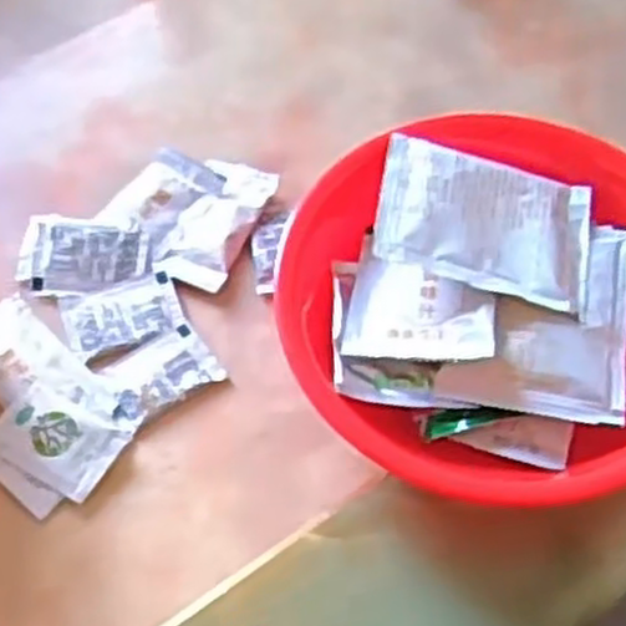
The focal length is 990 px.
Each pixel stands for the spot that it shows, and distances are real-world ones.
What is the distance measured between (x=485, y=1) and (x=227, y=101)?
6.31 inches

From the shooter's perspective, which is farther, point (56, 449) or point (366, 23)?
point (366, 23)

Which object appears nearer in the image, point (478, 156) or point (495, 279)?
point (495, 279)

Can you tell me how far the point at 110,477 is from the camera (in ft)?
1.349

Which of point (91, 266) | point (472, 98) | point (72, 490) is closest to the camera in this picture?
point (72, 490)

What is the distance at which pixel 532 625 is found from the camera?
1.248 feet

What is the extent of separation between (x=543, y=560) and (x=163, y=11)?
0.356 meters

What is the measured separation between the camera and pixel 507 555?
0.390 meters

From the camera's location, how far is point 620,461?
39.5 centimetres

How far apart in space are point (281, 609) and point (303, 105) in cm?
27.1

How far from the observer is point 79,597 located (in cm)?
38.5

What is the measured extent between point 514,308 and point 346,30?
0.215 meters

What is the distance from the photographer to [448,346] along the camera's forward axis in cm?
40.9

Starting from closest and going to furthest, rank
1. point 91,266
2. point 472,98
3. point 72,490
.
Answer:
point 72,490 < point 91,266 < point 472,98

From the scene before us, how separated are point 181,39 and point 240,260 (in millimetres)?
148

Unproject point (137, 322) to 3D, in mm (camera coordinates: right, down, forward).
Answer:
(-79, 6, 452)

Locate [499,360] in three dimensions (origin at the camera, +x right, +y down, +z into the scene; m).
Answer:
(0.078, 0.020, 0.408)

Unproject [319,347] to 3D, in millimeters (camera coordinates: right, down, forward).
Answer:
(3, 16, 421)

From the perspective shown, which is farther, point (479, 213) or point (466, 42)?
point (466, 42)

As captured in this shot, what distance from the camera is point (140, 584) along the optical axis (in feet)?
1.279

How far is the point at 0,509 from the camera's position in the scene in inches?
15.86

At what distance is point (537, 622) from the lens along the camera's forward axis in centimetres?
38.1

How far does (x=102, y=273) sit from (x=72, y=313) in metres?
0.024
